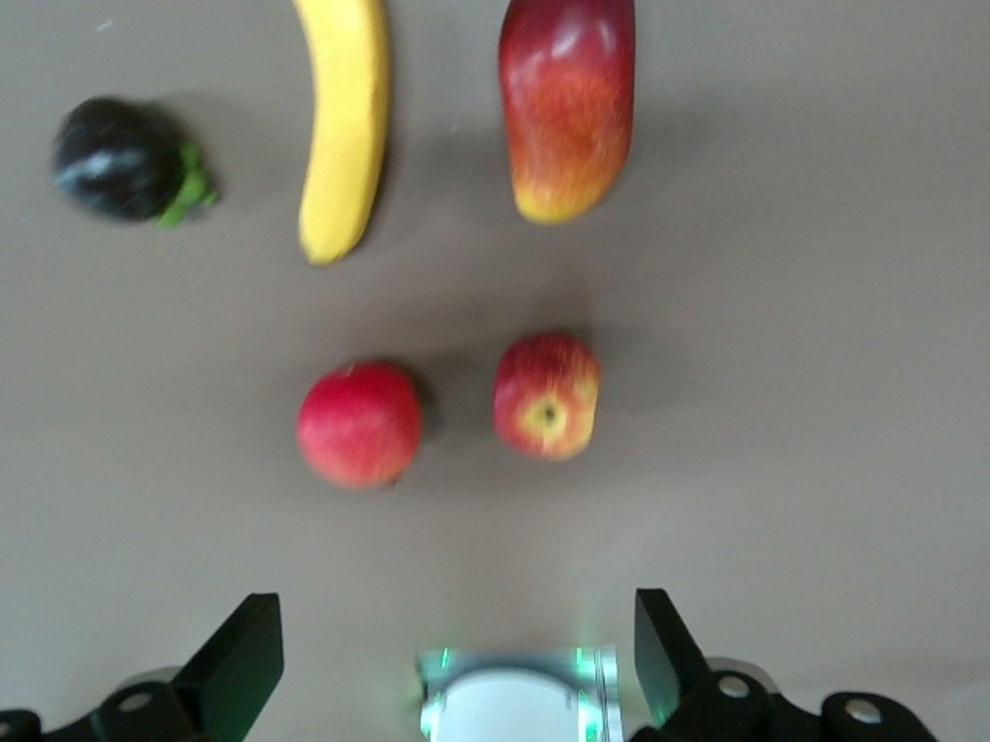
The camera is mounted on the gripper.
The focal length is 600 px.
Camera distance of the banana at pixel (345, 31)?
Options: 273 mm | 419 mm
273 mm
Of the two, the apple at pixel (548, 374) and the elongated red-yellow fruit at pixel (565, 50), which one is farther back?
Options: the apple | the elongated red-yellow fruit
the apple
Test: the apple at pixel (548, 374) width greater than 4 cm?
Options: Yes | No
Yes
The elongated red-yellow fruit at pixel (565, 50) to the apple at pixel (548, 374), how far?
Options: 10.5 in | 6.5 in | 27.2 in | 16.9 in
6.5 in
